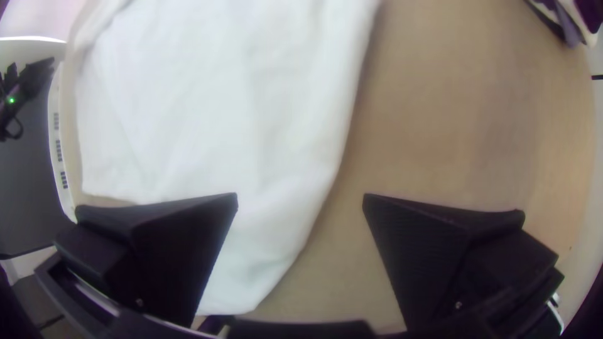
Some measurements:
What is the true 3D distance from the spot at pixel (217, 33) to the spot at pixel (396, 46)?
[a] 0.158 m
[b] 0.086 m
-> [a]
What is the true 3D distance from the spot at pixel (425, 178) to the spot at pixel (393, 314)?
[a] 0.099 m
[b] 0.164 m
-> [b]
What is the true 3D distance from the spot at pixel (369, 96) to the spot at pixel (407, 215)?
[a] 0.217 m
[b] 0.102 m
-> [b]
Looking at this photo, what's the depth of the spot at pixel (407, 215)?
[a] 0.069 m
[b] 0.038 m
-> [a]
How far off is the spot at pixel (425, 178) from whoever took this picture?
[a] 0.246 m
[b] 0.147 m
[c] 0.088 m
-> [b]
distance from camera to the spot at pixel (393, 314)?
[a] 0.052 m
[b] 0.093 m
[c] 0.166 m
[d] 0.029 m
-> [c]
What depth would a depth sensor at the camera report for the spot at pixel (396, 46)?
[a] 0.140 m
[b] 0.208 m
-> [a]
